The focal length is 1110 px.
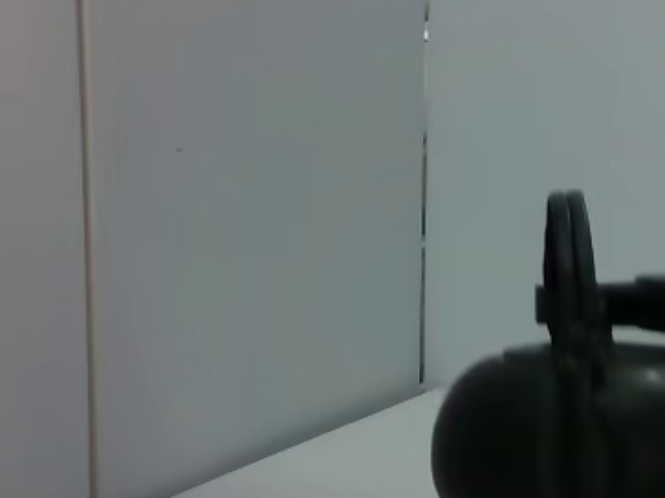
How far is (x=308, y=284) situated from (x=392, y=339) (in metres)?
0.138

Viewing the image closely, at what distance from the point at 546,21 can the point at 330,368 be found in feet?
1.067

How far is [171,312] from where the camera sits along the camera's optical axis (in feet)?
2.222

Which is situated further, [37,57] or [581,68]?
[581,68]

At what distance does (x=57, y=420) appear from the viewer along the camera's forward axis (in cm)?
60.3

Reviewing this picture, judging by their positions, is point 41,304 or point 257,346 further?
point 257,346

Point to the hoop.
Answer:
(568,248)

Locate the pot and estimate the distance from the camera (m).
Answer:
[594, 467], 0.375 m

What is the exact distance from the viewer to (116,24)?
629 millimetres

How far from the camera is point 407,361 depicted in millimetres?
936

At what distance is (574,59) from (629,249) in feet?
0.512

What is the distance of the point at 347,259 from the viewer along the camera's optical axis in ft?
2.771

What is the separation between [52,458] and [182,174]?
0.609ft

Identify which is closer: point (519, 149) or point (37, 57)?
point (37, 57)

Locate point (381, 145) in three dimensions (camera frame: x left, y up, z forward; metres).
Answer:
(-0.039, 0.082, 0.881)

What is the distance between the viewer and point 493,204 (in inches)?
36.28

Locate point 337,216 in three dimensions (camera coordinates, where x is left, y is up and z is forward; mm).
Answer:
(-4, 24, 829)

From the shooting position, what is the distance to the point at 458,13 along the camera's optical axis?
92.5 centimetres

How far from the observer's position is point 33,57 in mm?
580
